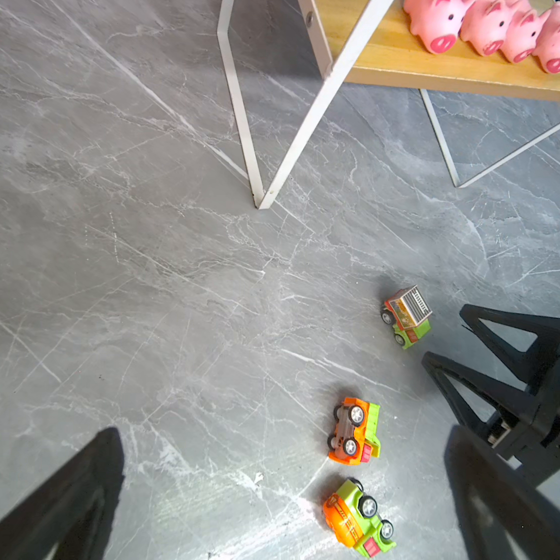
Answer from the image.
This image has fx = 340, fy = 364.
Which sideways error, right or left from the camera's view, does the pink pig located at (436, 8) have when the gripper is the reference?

Right.

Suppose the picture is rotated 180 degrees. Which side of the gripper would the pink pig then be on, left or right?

Left.

